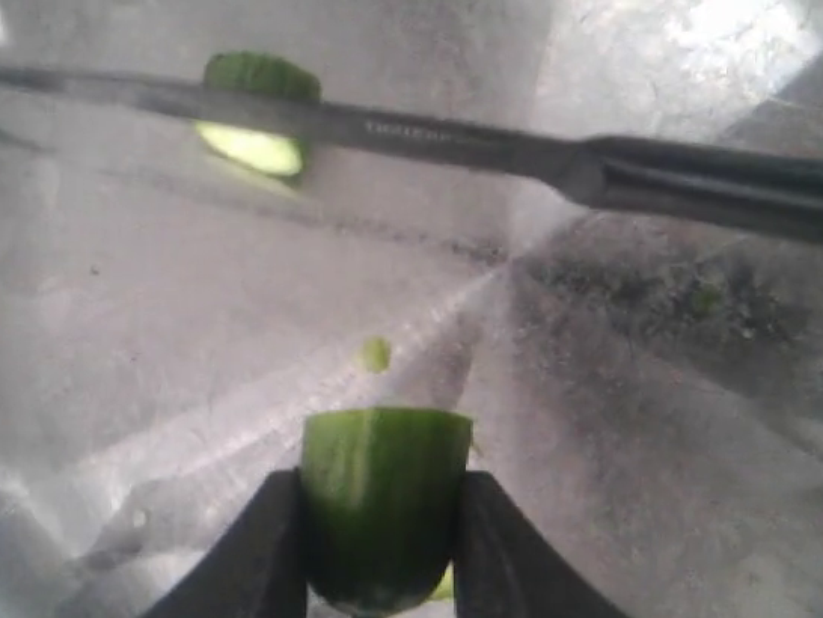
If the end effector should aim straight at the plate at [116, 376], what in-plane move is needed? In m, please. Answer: 0.052 to the left, 0.011 up
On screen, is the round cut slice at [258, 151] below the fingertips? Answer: no
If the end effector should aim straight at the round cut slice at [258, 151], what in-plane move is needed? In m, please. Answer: 0.023 to the left, 0.054 up
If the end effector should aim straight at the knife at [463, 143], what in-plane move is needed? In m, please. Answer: 0.018 to the right, 0.053 up
